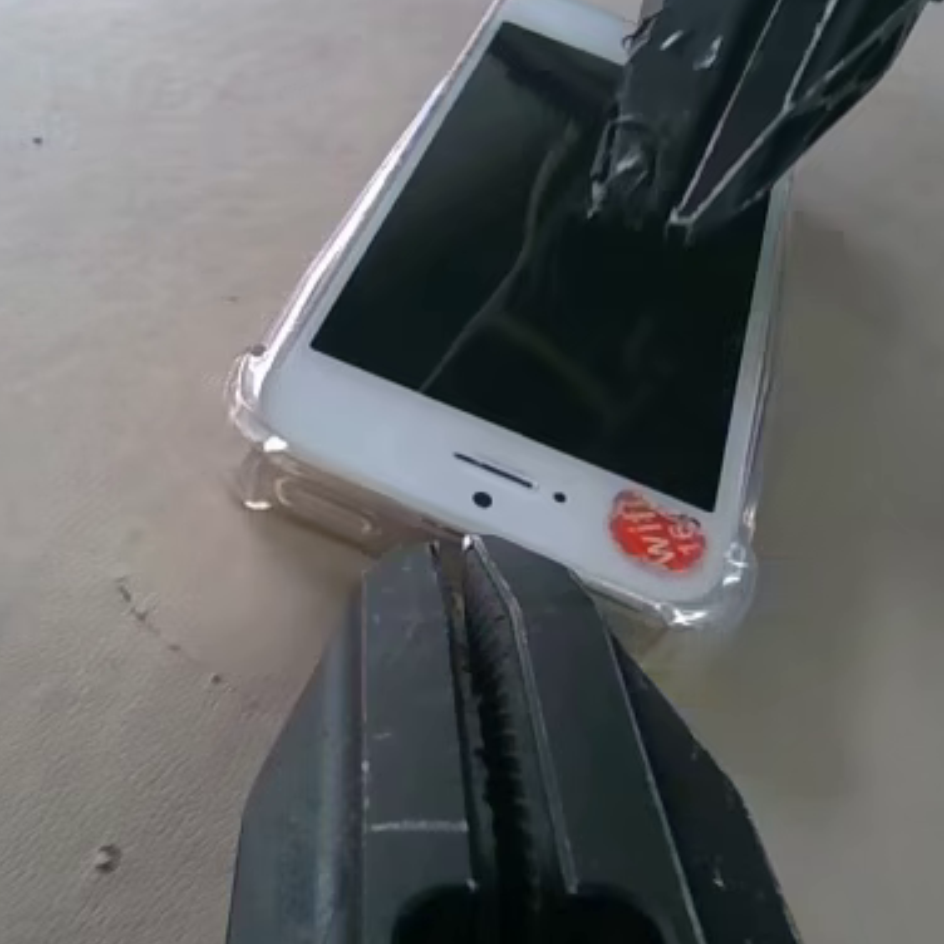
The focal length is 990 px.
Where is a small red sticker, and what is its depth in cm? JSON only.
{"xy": [641, 531], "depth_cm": 11.0}
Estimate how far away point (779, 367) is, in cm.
14.2
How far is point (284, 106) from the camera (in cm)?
16.3
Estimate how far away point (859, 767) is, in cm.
10.2
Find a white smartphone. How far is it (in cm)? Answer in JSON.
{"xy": [548, 325], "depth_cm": 12.6}
